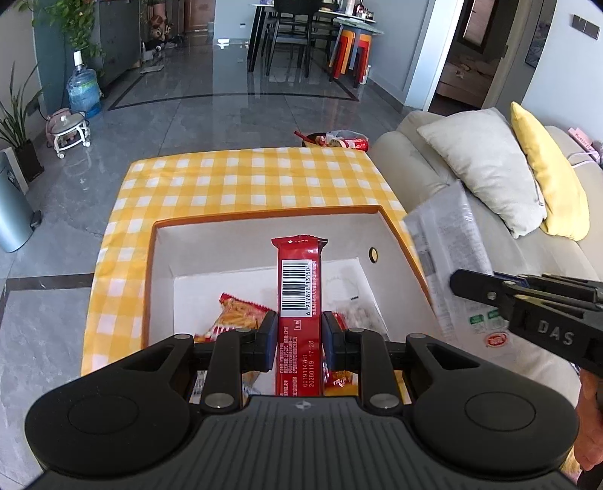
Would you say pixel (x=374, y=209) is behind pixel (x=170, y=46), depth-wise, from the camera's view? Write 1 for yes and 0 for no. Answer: 0
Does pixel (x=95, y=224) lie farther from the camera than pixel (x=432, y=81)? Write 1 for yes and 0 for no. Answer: 0
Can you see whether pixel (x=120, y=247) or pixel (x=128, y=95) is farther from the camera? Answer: pixel (x=128, y=95)
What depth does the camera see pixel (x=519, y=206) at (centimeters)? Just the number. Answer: 54.0
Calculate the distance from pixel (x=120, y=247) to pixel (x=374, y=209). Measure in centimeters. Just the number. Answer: 40.3
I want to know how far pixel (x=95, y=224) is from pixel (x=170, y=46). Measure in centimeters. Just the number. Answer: 412.9
